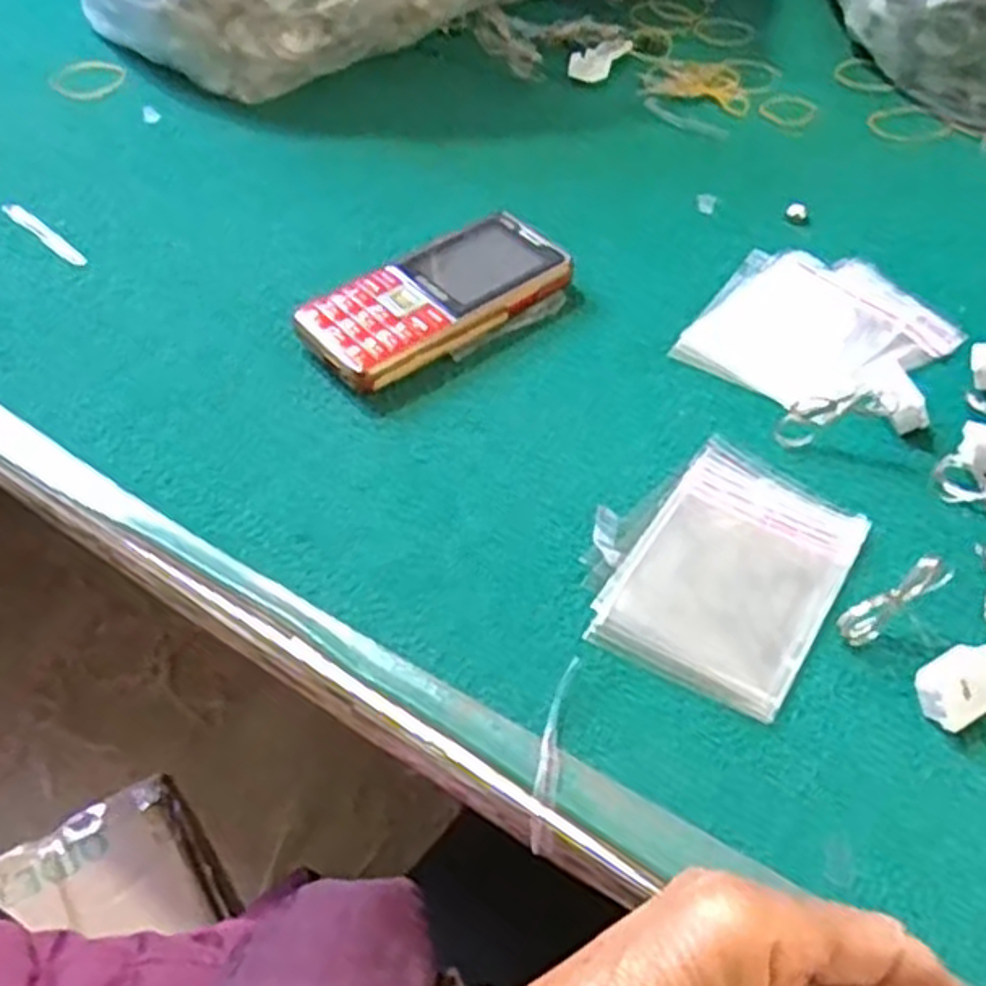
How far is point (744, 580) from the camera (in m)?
0.373
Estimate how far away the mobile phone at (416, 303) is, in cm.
46.5
